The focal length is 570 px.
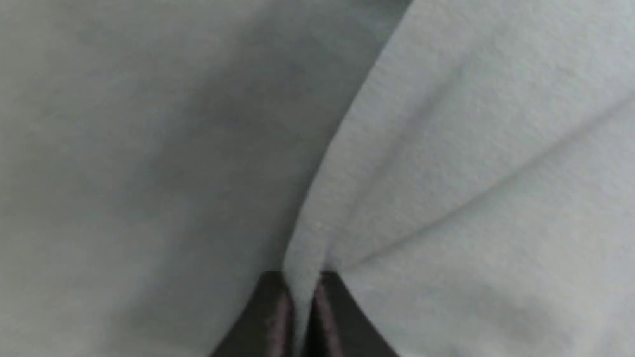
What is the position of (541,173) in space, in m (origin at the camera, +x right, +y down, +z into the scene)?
(0.053, -0.001, 0.139)

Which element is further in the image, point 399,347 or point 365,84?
point 399,347

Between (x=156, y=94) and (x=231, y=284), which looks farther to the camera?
(x=231, y=284)

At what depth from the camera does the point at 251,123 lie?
0.425 ft

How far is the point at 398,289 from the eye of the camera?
14.1 centimetres

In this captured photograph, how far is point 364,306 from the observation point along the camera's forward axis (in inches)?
5.53

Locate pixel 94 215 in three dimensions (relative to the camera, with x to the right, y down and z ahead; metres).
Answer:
(-0.054, 0.009, 0.135)

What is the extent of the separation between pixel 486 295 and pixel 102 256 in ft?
0.316

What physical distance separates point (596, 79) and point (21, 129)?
12.9 centimetres

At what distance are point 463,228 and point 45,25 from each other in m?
0.104

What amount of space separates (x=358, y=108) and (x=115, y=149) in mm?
56

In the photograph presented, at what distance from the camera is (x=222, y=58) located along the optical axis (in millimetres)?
123

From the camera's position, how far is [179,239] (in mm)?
140

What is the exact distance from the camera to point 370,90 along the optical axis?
4.91 inches

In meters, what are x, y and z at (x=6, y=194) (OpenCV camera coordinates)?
(-0.073, 0.004, 0.131)

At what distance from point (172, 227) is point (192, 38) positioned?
0.046 m

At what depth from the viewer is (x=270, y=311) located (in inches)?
3.79

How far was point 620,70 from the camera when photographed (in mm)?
132

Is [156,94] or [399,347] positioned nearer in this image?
[156,94]

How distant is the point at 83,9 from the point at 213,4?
27mm

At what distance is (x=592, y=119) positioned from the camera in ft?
0.445
